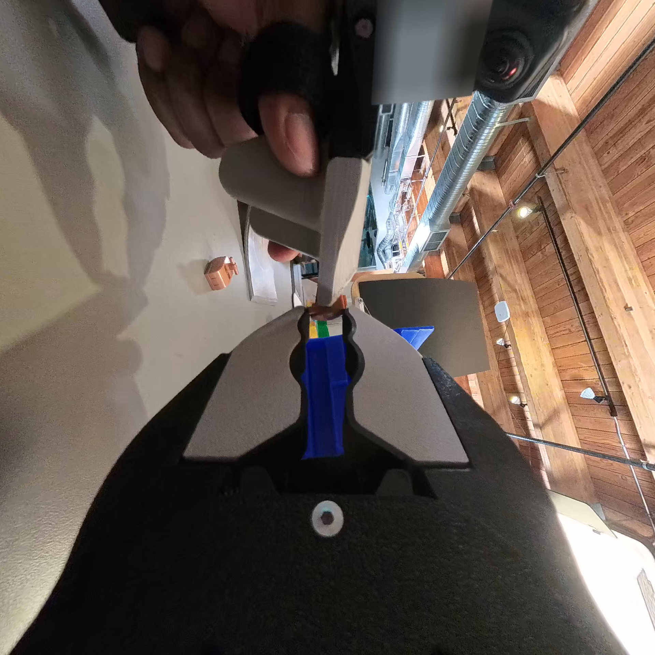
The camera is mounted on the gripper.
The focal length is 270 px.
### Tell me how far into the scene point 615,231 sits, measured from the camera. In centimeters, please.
232

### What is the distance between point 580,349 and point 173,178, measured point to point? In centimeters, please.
394

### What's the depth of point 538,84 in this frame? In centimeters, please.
235

